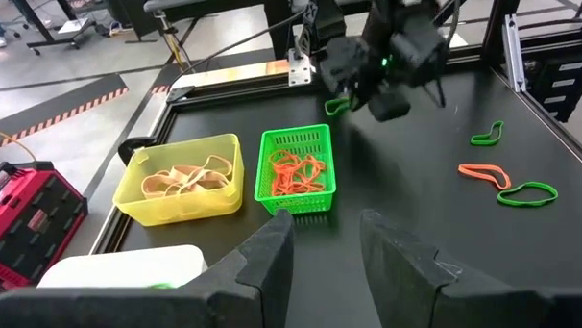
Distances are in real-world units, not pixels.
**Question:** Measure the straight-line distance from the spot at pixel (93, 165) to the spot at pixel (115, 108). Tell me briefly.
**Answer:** It's about 72.9 centimetres.

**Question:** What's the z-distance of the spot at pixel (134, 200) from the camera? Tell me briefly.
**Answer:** 50.2 centimetres, roughly.

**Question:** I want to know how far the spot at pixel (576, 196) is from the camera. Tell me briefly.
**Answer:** Approximately 40.9 centimetres.

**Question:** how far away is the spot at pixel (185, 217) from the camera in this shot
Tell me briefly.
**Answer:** Around 49.2 centimetres.

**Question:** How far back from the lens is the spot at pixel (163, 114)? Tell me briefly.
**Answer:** That's 71.2 centimetres.

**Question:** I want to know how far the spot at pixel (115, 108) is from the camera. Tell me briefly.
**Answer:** I'd say 263.3 centimetres.

